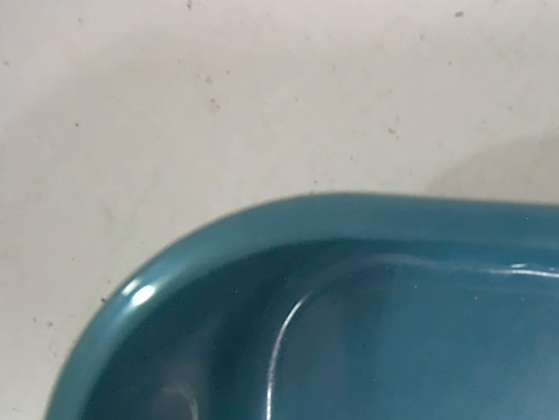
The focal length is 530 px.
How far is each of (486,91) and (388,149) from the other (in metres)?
0.03

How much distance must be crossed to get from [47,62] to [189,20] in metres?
0.04

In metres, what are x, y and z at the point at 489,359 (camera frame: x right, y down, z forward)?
(0.054, 0.036, 0.126)

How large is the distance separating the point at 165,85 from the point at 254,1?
0.03 meters

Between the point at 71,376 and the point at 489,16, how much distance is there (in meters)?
0.11

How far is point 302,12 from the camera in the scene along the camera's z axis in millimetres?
139

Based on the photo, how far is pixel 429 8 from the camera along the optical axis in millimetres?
130

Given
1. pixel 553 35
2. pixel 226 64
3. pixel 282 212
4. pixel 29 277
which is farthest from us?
pixel 29 277

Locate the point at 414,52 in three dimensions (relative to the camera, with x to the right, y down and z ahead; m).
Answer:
(0.033, -0.035, 0.131)

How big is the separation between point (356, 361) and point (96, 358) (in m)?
0.07

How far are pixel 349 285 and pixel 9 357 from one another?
9.9 centimetres

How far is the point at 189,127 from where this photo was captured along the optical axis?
0.15m

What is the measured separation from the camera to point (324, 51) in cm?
13.8

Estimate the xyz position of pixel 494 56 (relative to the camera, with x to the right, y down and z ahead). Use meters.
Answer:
(0.052, -0.035, 0.126)

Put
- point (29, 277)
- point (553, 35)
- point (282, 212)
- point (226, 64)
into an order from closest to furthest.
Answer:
point (282, 212)
point (553, 35)
point (226, 64)
point (29, 277)

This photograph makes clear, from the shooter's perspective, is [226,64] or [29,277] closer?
[226,64]

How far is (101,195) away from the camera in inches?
6.21

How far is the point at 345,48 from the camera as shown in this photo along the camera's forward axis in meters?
0.14

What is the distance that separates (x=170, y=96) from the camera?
15.0 cm

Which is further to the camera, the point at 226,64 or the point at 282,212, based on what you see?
the point at 226,64

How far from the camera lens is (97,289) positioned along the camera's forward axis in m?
0.16

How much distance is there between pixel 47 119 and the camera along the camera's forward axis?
0.16 m

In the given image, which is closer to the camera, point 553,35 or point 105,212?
point 553,35
